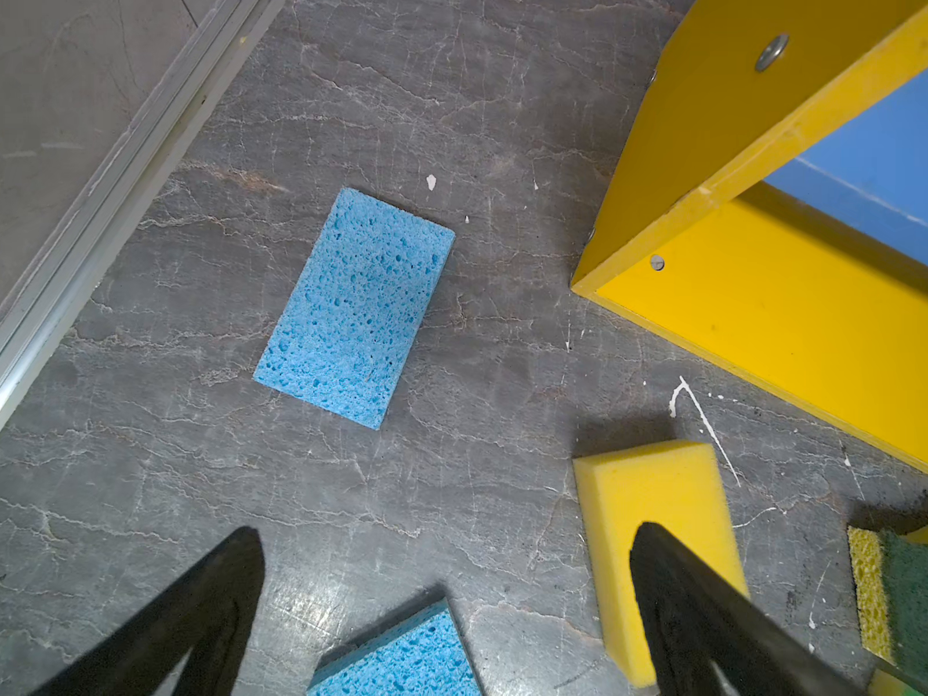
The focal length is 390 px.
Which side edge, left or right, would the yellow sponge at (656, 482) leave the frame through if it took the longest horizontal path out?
left

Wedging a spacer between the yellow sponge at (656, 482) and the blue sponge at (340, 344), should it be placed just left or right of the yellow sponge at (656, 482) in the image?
left

